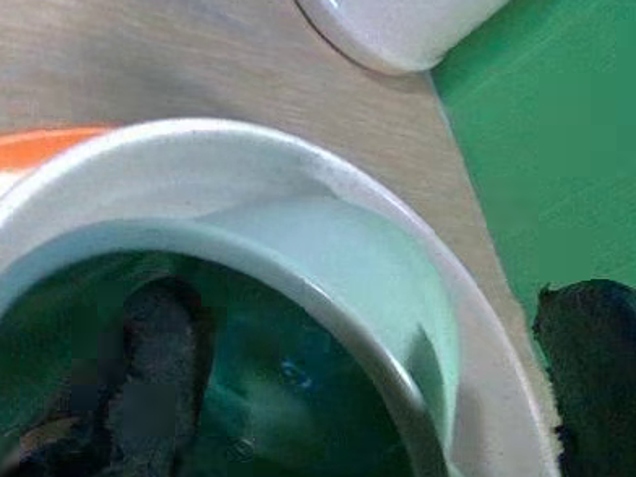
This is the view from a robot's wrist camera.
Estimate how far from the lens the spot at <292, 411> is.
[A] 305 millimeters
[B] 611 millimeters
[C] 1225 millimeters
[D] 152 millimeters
[D]
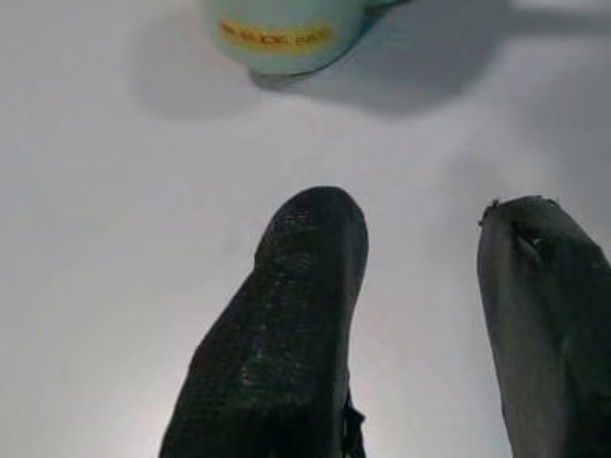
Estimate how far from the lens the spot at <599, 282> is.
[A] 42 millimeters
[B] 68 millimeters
[B]
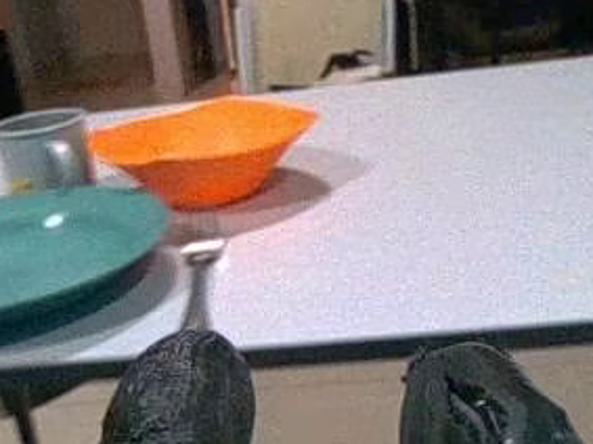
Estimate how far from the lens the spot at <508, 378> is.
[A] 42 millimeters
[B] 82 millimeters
[B]
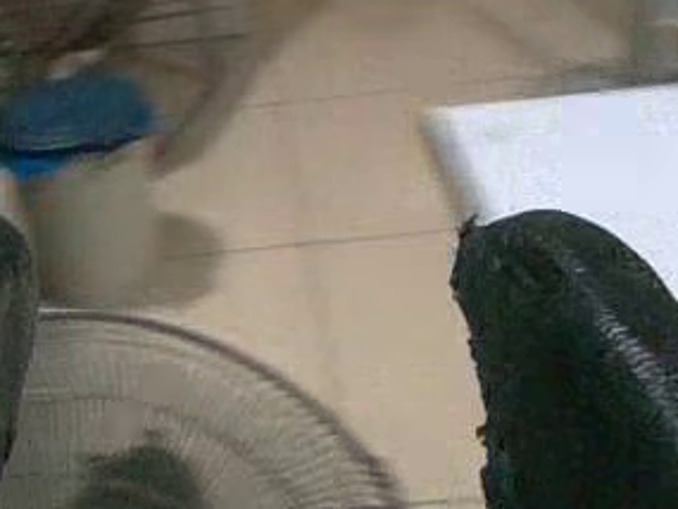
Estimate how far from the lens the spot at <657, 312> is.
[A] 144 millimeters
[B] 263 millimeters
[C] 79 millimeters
[C]
